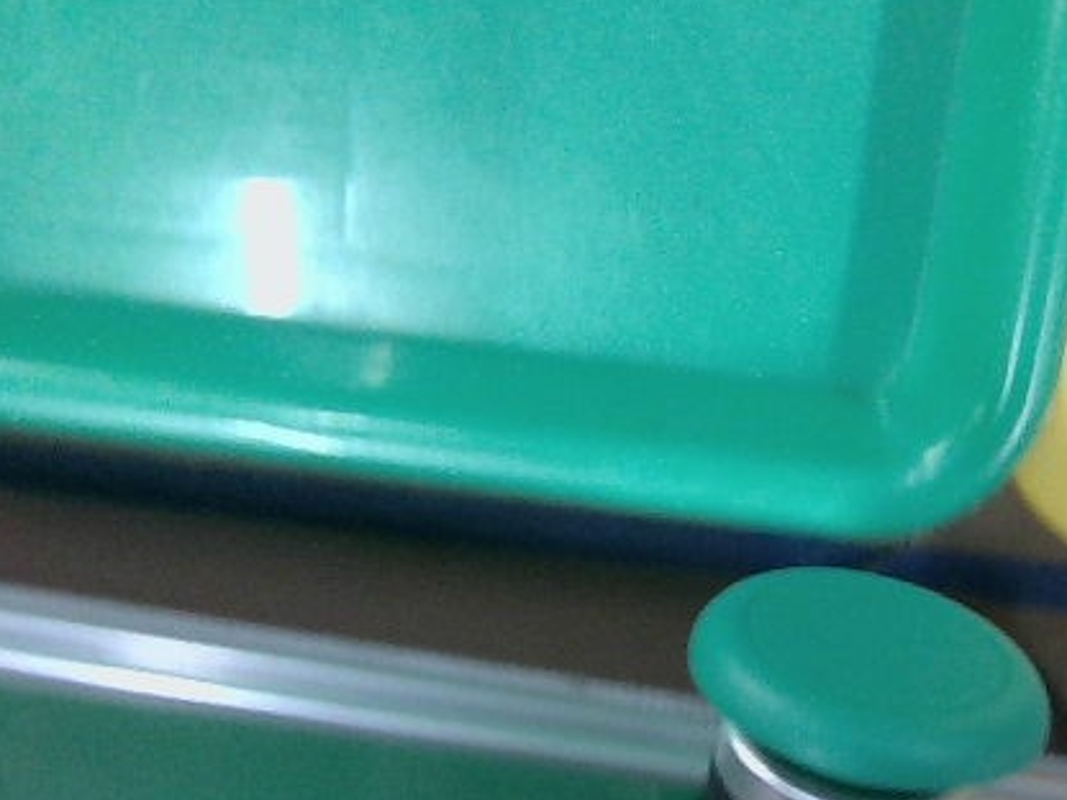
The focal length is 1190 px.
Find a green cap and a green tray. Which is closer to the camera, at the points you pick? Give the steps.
Green cap: at (868, 680), depth ≈ 13.9 cm
Green tray: at (639, 206), depth ≈ 21.4 cm
Compare the depths: 13.9 < 21.4
Answer: green cap
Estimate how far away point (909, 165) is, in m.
0.21
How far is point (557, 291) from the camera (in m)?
0.22
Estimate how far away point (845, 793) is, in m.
0.14
